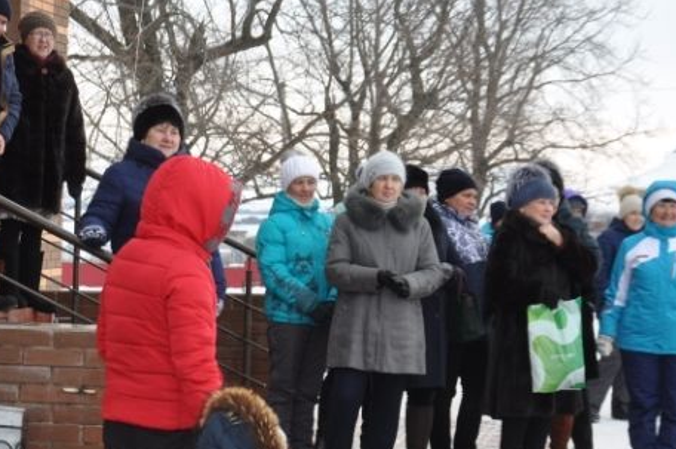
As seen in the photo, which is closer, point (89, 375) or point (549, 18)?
point (89, 375)

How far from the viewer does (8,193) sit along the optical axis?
9.71m

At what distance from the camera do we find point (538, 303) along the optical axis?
9.91m

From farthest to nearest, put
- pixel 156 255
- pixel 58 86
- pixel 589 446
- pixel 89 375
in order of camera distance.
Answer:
pixel 589 446
pixel 58 86
pixel 89 375
pixel 156 255

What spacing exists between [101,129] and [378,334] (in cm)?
1354

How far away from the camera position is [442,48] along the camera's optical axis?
2943cm

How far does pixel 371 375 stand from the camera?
31.8 ft

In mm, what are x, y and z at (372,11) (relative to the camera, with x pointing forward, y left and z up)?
(27915, -595, 3751)

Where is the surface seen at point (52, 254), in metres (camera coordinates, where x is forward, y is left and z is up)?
(14.57, 2.69, -0.27)

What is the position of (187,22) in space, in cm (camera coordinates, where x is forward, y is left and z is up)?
(2364, 227, 305)

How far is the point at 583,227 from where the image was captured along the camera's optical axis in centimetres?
1098

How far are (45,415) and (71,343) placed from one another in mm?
396

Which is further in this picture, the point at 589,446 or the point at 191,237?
the point at 589,446

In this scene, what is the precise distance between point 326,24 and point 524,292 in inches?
699

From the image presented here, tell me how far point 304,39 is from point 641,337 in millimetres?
17549

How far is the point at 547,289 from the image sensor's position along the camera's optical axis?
9.94 metres

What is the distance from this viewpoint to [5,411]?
295 inches

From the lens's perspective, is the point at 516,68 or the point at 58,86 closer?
the point at 58,86

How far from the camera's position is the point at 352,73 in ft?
91.5

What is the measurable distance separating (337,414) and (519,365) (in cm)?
122

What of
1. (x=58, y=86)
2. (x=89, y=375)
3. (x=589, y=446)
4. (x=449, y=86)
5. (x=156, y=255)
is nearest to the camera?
(x=156, y=255)

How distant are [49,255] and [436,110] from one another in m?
15.1

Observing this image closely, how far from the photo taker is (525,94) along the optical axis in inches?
1291
